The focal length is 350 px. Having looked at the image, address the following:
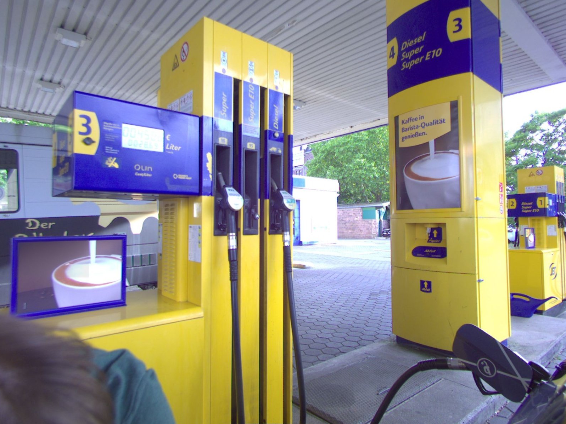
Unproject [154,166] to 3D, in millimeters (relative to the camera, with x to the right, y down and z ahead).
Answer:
(-545, -184, 1467)

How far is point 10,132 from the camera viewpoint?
4.30 meters

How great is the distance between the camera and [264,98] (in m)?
1.60

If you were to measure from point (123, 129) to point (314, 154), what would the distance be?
44.0 meters

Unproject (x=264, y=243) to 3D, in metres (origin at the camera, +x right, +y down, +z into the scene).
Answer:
(-0.56, 0.91, 10.56)

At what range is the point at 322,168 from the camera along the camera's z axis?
4377 cm

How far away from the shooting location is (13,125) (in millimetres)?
4342

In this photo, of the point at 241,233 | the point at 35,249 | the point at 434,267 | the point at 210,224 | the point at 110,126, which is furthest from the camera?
the point at 210,224

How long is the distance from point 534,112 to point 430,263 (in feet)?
55.7

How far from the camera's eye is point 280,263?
36.0ft

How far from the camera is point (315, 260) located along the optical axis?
44.9 feet

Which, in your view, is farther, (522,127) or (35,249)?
(522,127)

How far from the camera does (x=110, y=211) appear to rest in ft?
15.9

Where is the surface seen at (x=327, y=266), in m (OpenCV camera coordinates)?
(1.43, 1.71, 11.50)

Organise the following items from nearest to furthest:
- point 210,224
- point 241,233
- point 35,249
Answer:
point 35,249 → point 241,233 → point 210,224

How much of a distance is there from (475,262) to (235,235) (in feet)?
38.8

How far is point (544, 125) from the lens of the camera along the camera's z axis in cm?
2485

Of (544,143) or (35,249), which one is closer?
(35,249)

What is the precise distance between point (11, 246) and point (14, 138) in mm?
1312

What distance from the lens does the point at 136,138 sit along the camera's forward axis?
4.03ft

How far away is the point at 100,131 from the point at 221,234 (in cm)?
1968

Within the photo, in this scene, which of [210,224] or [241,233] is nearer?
[241,233]

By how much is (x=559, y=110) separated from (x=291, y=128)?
27609 millimetres
